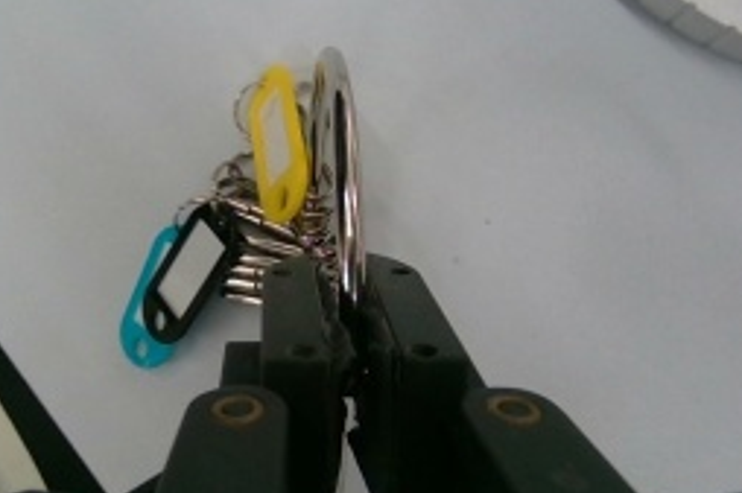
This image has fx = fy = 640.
The scene depth at the blue key tag near (147,351) is 20.6 centimetres.
In the real world, the longest dimension of the yellow tag near (281,156) is about 4.2 centimetres.
Taking depth into account, the yellow tag near (281,156) and the blue key tag near (147,351) are 7.9 centimetres apart.
